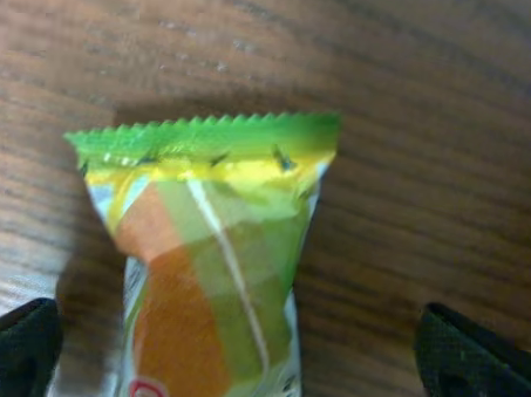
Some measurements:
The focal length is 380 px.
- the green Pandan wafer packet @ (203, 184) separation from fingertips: 0.039 m
